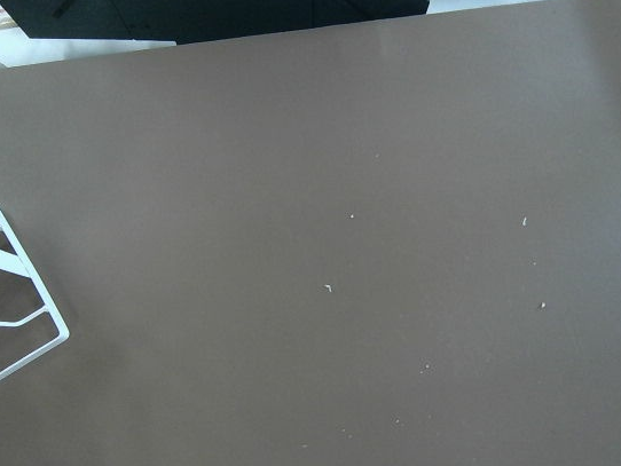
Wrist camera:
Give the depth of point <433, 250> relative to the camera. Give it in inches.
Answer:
about 17.5 inches
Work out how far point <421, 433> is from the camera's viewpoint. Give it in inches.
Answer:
about 16.1 inches
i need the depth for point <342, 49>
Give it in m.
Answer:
about 0.483 metres
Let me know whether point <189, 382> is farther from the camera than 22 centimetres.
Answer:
yes
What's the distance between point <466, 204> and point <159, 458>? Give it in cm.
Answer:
about 32.1 centimetres
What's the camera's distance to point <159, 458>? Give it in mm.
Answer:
about 405 millimetres
